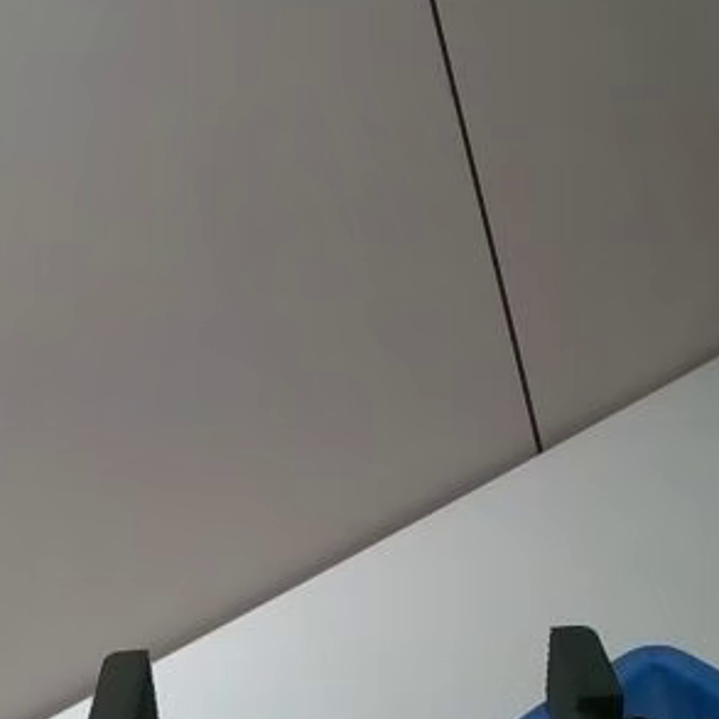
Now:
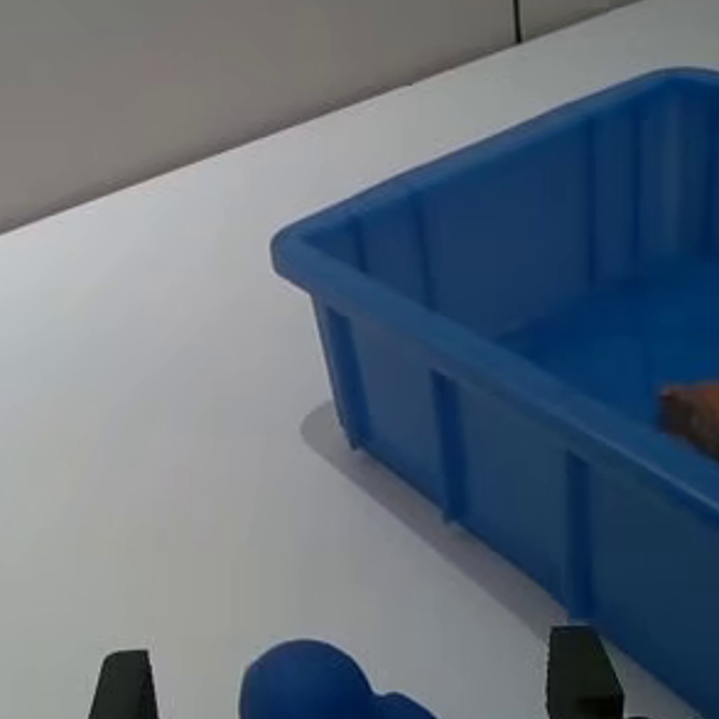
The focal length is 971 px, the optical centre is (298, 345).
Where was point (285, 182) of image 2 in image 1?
[305, 666]
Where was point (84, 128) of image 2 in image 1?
[112, 611]
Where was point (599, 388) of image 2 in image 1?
out of view
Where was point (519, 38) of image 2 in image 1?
[539, 445]
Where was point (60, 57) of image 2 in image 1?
[85, 554]
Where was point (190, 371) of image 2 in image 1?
out of view
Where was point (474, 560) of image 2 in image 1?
out of view
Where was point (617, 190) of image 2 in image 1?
out of view
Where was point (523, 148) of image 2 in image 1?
out of view
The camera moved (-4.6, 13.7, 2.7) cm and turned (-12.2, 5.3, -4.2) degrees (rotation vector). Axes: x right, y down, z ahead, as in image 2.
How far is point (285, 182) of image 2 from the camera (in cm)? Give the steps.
Same point in image 1: (305, 666)
Lens distortion: small
Corrected for the turn = (305, 666) rotated by (12.2, -5.3, 4.2) degrees = (201, 446)
Disparity in y = 446 - 182 = 264 px
Pixels from centre = 446 - 345 = 101 px
Depth = (focal length * move down - pixels from centre * move ahead) / disparity = (971 * 13.7 - 101 * 2.7) / 264 = (13302.7 - 272.7) / 264 = 13030 / 264 = 49.4 cm
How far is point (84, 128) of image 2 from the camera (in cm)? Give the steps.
Same point in image 1: (112, 611)
Lens distortion: small
Corrected for the turn = (112, 611) rotated by (12.2, -5.3, 4.2) degrees = (13, 384)
Disparity in y = 384 - 128 = 256 px
Pixels from centre = 384 - 345 = 39 px
Depth = (focal length * move down - pixels from centre * move ahead) / disparity = (971 * 13.7 - 39 * 2.7) / 256 = (13302.7 - 105.3) / 256 = 13197.4 / 256 = 51.6 cm
